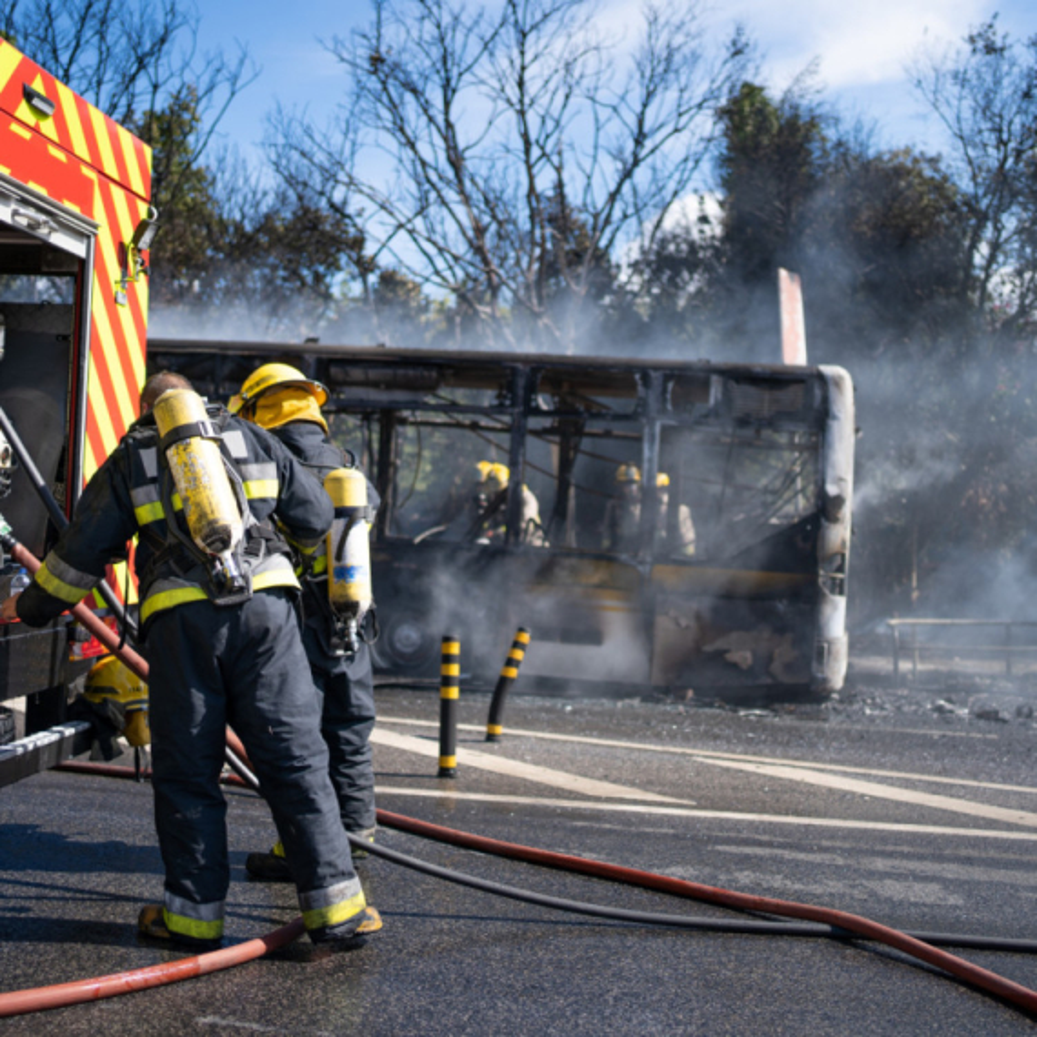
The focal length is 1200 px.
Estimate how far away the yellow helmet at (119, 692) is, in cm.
407.8
